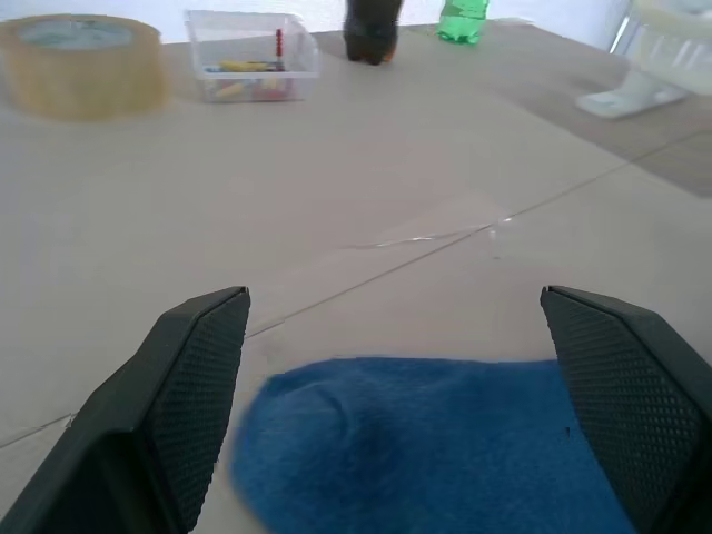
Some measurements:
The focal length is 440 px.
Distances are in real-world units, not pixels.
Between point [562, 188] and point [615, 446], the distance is two hundred seventy-eight millimetres.
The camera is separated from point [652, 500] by sixty-five millimetres.
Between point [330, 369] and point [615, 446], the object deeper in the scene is point [330, 369].
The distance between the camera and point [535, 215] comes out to two hundred eighty-five millimetres.
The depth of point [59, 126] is three hundred twenty-three millimetres.
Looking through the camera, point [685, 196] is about three hundred twenty-three millimetres away.
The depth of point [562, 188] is three hundred fifteen millimetres.
